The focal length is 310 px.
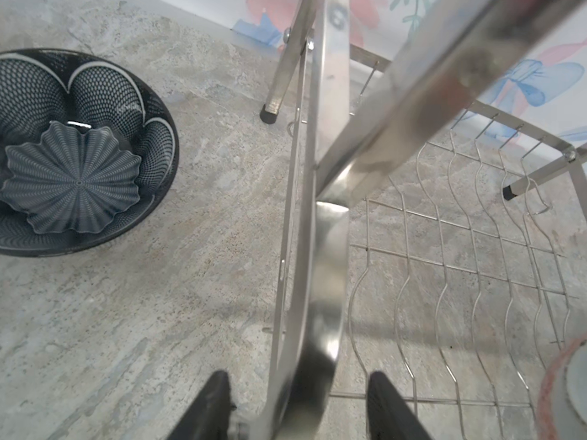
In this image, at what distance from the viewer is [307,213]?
3.55 inches

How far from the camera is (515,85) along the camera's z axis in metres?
0.377

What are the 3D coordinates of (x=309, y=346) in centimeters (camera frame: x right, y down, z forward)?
(0.4, 3.0, 7.8)

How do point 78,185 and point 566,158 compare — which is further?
point 566,158

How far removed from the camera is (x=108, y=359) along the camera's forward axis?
185 millimetres

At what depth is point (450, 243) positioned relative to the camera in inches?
12.39

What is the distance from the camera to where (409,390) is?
242 mm

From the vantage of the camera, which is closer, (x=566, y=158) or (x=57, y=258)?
(x=57, y=258)

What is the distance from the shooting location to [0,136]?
179 millimetres

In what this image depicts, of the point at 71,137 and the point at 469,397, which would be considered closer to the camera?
the point at 71,137

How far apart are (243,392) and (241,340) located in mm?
29

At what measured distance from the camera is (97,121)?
0.206 metres

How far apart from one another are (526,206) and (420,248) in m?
0.196

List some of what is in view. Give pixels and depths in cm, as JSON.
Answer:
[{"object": "dark blue bowl", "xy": [37, 152], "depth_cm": 19.3}]

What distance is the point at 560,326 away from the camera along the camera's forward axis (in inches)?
12.89

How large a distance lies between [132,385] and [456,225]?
316 millimetres

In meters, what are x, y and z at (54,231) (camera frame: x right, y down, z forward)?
(-0.135, 0.006, 0.179)

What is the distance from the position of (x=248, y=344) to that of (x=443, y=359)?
169 mm
